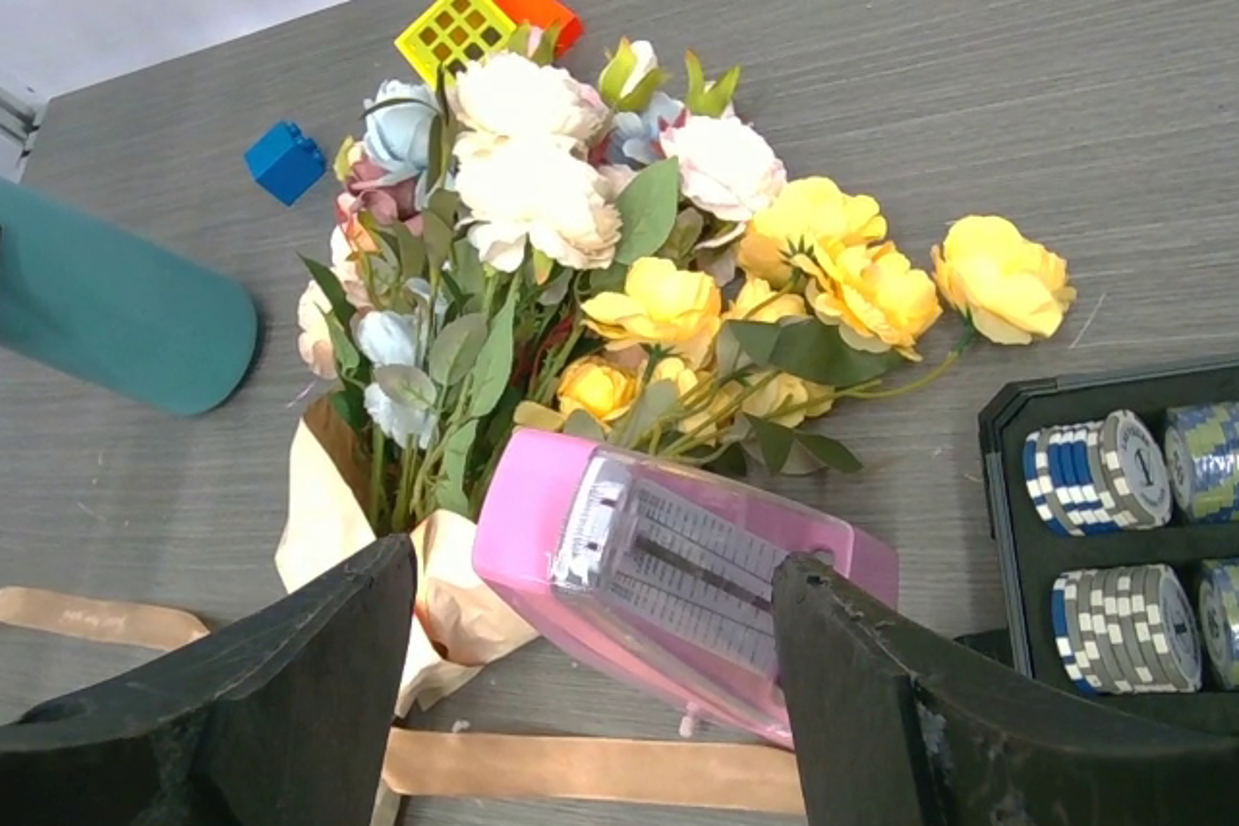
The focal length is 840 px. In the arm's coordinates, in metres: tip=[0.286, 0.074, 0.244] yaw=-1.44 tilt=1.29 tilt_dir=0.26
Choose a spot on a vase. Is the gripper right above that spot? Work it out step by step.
Vase: pixel (138, 320)
Going straight down, the gripper lands at: (749, 652)
Error right in the picture ≈ -0.361 m
Error up in the picture ≈ 0.219 m
Picture right, in the arm's axes = (cos(yaw), sin(yaw)) = (cos(-1.44), sin(-1.44)) = (0.130, -0.991)
Picture up, in the arm's axes = (-sin(yaw), cos(yaw)) = (0.991, 0.130)
Move = error right * picture right + error up * picture up = -0.361 * (0.130, -0.991) + 0.219 * (0.991, 0.130) = (0.170, 0.386) m
Goal = tip + move = (0.286, 0.074) + (0.170, 0.386) = (0.456, 0.460) m
Length of the move = sqrt(0.170^2 + 0.386^2) = 0.422 m
Lined up (within 0.02 m)? 0.422 >= 0.02, so no
